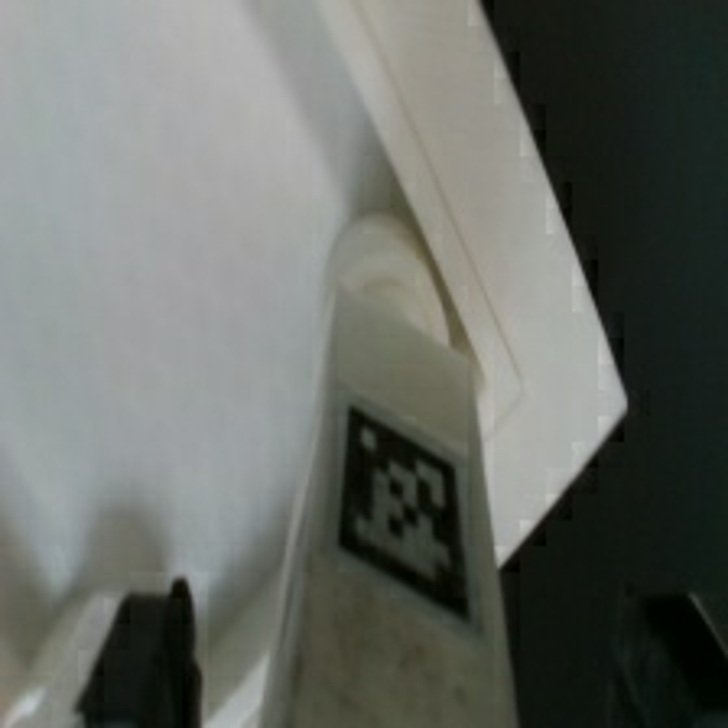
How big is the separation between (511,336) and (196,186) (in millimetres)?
85

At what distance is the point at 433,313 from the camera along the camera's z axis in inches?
4.87

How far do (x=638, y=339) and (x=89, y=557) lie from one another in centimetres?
17.2

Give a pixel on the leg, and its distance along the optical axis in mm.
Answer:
(407,489), 84 mm

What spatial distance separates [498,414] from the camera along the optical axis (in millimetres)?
130

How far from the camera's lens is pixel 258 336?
147 mm

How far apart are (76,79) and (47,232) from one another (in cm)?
2.5

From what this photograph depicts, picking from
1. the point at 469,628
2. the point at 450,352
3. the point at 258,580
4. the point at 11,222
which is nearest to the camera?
the point at 469,628

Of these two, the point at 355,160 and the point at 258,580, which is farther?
the point at 258,580

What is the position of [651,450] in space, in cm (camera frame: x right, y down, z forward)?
(9.1, 1.7, 16.6)

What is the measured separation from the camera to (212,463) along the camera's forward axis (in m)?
0.154

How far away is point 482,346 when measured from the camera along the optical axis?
12.6 centimetres

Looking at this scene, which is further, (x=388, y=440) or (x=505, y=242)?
(x=505, y=242)

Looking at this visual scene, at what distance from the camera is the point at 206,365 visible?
148 millimetres

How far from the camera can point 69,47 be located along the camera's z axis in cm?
12.9

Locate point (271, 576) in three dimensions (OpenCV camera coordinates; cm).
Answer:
(-3.1, 3.9, 16.3)

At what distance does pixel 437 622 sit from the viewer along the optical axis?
7.3 centimetres
